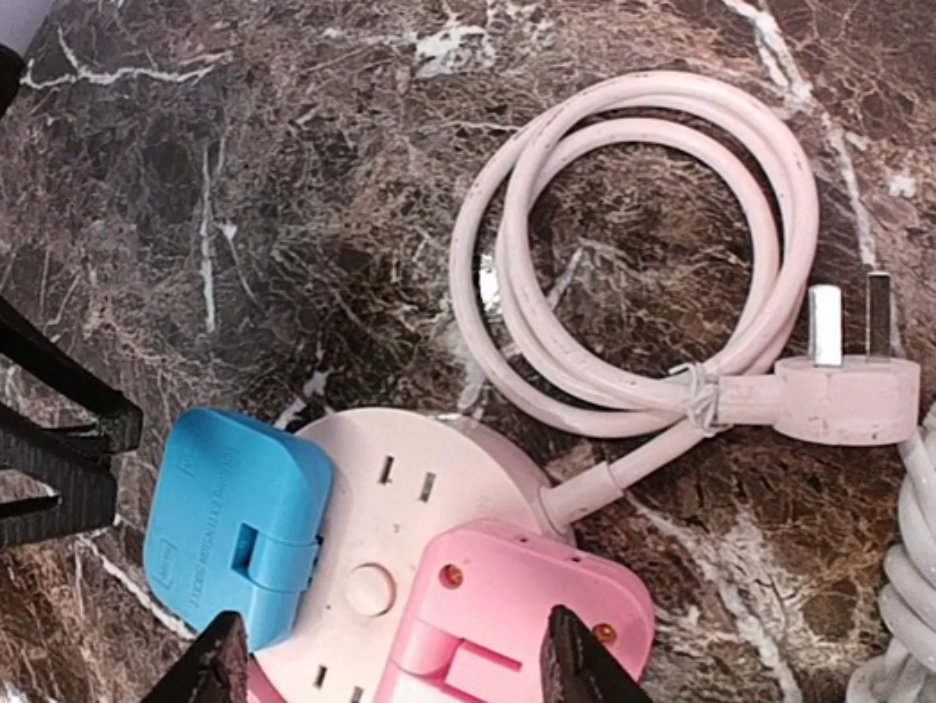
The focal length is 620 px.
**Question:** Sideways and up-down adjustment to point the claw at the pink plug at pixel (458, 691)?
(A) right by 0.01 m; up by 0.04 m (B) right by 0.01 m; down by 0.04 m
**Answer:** B

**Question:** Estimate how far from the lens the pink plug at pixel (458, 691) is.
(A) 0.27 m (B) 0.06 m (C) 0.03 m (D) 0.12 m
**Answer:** D

